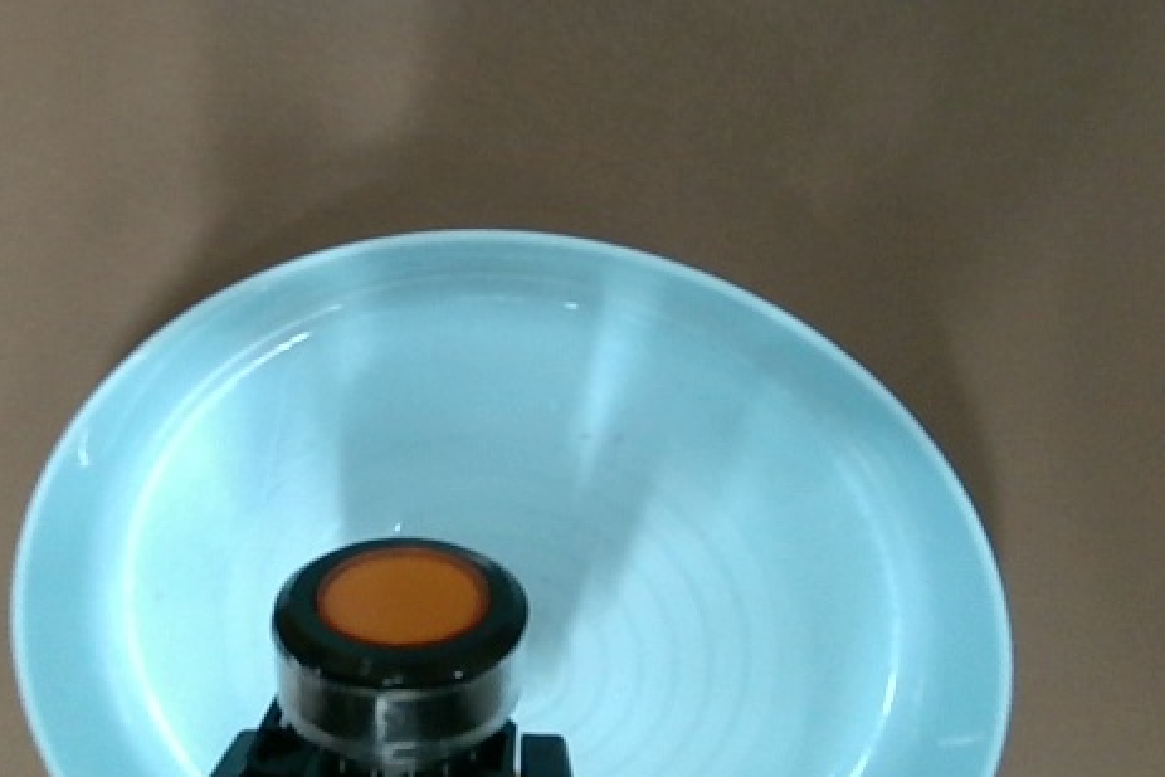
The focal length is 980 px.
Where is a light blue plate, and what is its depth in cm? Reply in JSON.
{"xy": [766, 652], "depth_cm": 19.0}
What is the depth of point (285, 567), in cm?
19.1
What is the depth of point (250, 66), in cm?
16.0
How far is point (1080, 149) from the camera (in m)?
0.153
